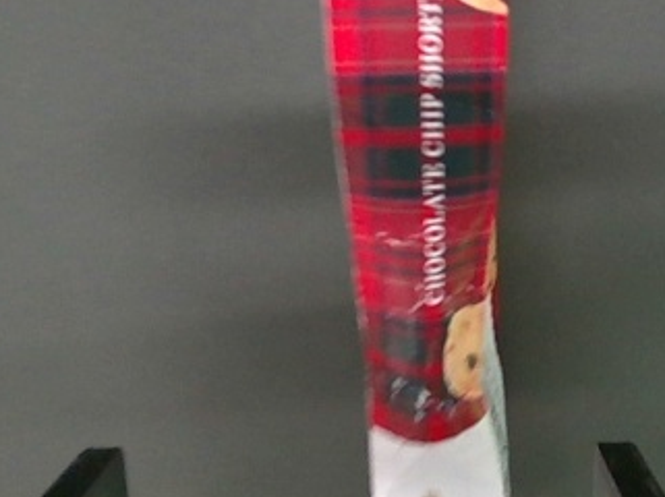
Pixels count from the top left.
Q1. Is the box at <419, 203> less than 0.05 metres from the gripper's fingertips?
A1. No

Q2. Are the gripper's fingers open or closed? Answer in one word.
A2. Open

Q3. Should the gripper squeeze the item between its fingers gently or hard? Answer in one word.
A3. Gently

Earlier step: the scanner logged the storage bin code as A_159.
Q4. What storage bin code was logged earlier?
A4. A_159

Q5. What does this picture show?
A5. A red tartan package of chocolate chip shortbread lies on a plain grey surface, with the dark tips of a gripper at the bottom corners.

